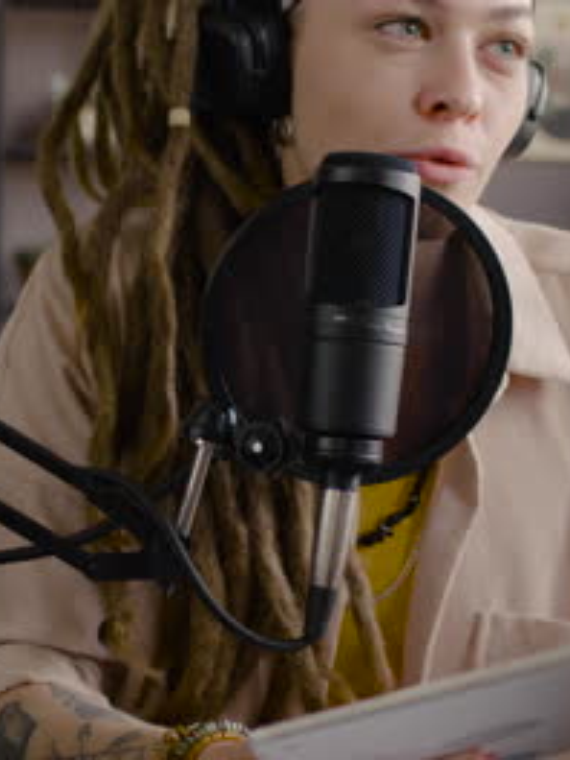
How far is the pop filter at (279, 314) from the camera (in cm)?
63.0
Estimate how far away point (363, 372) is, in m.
0.561
